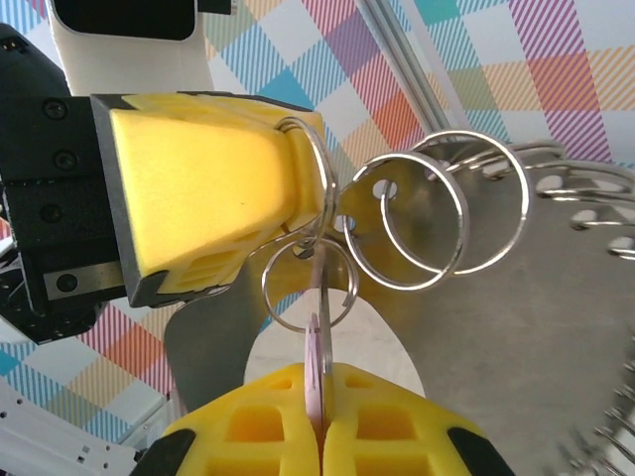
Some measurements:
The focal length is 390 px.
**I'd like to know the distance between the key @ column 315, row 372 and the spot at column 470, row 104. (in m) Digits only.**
0.78

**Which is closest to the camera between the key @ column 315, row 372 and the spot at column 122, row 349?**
key @ column 315, row 372

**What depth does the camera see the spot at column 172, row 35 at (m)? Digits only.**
0.13

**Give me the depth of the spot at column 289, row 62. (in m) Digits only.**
0.70

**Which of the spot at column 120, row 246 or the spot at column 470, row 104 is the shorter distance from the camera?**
spot at column 120, row 246

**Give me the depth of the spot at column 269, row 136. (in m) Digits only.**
0.07

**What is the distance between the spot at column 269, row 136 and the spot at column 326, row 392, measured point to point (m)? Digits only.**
0.05

